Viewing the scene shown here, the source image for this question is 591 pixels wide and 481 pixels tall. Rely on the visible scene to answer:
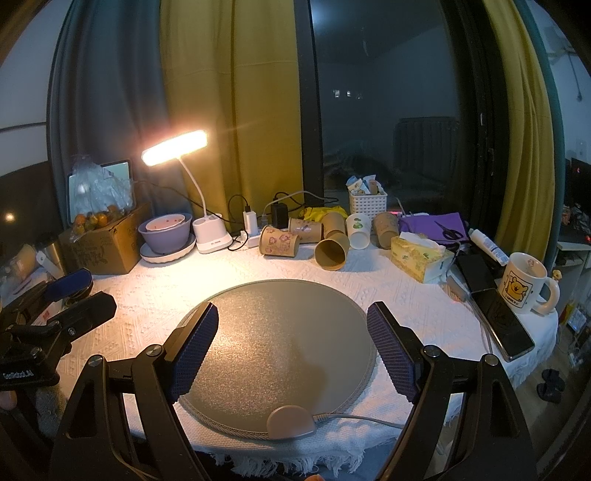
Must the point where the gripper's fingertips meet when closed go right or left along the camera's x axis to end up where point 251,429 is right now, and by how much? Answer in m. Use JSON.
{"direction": "left", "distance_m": 0.046}

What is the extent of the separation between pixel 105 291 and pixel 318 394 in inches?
20.27

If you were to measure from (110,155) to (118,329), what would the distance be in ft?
1.824

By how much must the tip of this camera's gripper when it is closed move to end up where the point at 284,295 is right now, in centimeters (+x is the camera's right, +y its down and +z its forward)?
(-1.6, 6.1, 28.0)

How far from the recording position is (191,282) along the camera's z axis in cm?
46.0

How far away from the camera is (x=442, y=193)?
90.4 cm

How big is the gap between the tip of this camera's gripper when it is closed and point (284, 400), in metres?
0.171

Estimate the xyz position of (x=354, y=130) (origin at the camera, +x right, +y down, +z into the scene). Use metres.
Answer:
(0.207, -0.369, 0.669)

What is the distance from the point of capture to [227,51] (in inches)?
17.01

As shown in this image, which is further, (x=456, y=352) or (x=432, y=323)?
(x=432, y=323)

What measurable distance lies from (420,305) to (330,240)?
22.1 cm

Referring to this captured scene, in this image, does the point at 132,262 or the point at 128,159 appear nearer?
the point at 132,262

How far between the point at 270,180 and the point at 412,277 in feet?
1.468

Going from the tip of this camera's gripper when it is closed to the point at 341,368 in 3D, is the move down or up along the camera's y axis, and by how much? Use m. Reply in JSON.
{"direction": "down", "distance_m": 0.125}

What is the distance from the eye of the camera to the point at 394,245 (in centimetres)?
46.2

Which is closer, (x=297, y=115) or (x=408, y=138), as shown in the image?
(x=297, y=115)

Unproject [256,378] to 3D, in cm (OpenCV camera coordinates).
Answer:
(-4.5, 17.2, 24.7)

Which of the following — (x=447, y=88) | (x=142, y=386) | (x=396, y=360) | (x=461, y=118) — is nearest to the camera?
(x=142, y=386)

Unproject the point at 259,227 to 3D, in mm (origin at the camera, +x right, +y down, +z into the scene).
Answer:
(-94, -42, 650)

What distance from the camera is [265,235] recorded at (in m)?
0.526

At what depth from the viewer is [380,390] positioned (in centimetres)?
21.5

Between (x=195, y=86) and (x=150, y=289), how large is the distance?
19.94 inches

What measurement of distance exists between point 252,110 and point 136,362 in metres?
0.600

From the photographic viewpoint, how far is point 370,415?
0.613ft

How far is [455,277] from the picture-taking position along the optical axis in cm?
37.9

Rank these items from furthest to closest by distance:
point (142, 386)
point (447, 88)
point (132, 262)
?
point (447, 88), point (132, 262), point (142, 386)

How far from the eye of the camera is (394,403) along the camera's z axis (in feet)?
0.639
